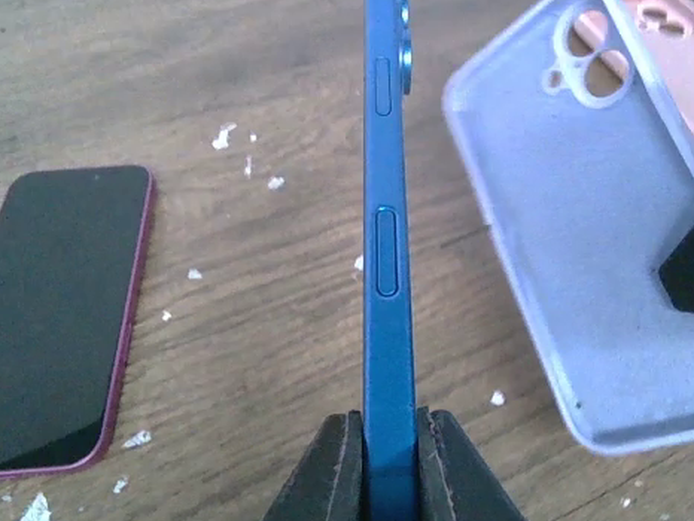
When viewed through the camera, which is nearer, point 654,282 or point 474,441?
point 654,282

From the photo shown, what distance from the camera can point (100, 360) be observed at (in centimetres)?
24.3

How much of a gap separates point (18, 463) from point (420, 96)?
260mm

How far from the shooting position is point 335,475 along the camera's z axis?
71mm

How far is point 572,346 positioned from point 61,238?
0.748 feet

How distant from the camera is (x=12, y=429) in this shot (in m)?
0.230

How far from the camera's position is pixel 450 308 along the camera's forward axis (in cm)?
25.7

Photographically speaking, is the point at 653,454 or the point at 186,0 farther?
the point at 186,0

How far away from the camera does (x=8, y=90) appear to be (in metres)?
0.354

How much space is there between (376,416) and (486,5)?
0.367m

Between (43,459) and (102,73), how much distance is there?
23.3 cm

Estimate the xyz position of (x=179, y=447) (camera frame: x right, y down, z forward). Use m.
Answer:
(-0.064, 0.071, 0.230)

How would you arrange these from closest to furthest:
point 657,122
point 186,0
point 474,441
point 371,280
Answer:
point 371,280 → point 657,122 → point 474,441 → point 186,0

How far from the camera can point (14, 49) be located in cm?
37.7

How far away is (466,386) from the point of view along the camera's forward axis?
0.776 ft

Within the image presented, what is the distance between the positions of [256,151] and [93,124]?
0.321 ft

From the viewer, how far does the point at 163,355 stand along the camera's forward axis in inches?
9.93

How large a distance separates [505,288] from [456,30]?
0.194 m

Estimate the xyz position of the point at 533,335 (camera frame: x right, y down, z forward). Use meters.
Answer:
(0.067, 0.027, 0.205)

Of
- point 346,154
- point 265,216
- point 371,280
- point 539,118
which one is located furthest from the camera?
point 346,154

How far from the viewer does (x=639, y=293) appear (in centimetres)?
17.8

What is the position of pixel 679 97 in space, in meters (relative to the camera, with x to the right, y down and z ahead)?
(0.192, -0.094, 0.319)
